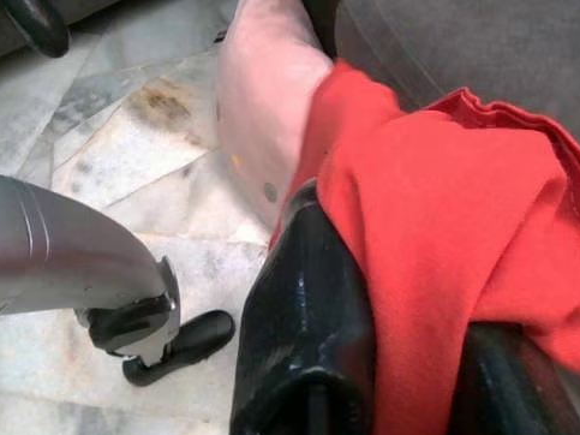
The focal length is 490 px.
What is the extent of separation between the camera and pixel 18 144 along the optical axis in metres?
0.965

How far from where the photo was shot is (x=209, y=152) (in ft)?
2.974

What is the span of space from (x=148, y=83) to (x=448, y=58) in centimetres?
66.1

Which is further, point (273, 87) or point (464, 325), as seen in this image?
point (273, 87)

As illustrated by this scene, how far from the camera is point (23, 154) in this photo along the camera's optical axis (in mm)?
953

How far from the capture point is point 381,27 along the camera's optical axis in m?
0.535

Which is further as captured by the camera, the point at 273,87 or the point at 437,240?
the point at 273,87

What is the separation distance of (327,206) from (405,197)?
0.011m

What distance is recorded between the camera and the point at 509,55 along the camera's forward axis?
1.567ft

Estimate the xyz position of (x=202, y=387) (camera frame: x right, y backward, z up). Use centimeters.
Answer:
(-13.1, -73.6, -25.5)

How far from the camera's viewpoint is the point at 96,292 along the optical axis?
1.357 feet

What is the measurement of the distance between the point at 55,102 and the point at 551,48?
35.36 inches

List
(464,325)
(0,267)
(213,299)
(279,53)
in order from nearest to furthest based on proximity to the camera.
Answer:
(464,325) → (0,267) → (279,53) → (213,299)

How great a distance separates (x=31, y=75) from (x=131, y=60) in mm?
217

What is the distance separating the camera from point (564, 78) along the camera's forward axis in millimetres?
453

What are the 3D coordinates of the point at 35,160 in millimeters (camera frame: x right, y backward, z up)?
(-475, -943, 107)

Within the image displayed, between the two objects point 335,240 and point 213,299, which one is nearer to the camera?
point 335,240

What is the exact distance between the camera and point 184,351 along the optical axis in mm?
730

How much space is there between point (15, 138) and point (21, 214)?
75.4cm

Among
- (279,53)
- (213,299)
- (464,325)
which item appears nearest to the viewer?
(464,325)

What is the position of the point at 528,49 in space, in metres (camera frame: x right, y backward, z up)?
(0.243, -0.476, 0.170)

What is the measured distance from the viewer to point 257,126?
708mm

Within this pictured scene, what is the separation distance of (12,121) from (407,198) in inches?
43.32
